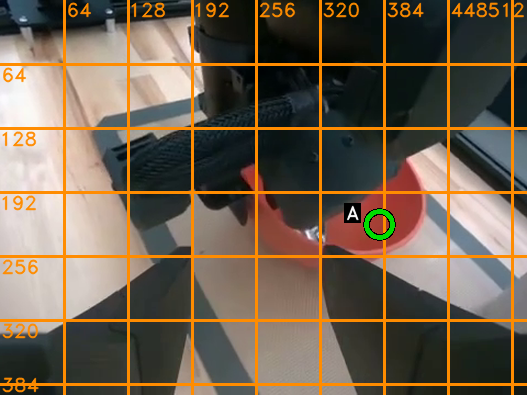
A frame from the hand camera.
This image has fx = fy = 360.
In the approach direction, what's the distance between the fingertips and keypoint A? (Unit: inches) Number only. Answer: 7.7
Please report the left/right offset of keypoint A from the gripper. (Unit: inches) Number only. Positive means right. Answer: +4.9
